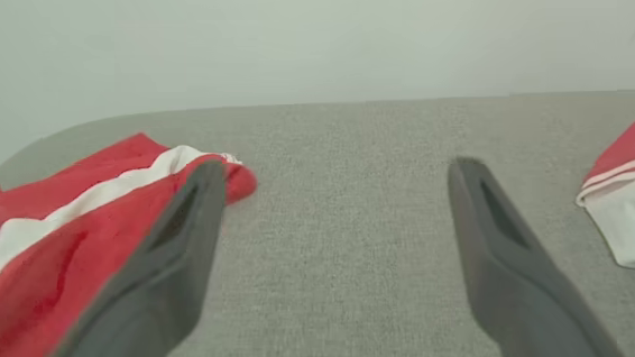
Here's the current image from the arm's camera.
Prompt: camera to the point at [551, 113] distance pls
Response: 41.2 cm

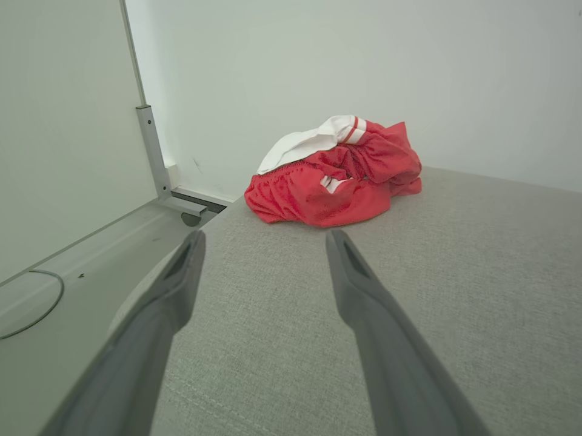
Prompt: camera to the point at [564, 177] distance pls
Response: 60.9 cm

